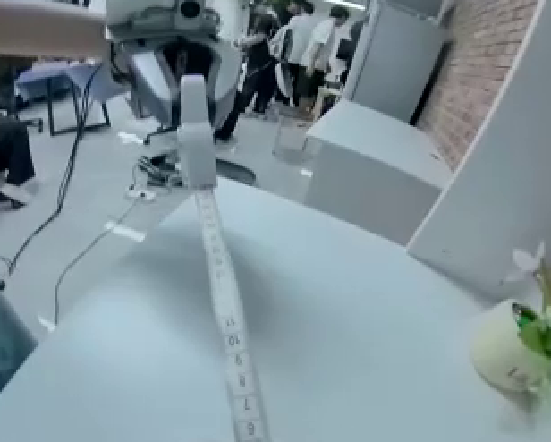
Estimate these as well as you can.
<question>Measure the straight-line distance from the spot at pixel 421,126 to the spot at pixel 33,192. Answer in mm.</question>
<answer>About 2859 mm</answer>
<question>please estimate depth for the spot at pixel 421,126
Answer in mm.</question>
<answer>About 1972 mm</answer>
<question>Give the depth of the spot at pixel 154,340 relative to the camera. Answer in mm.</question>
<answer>About 220 mm</answer>
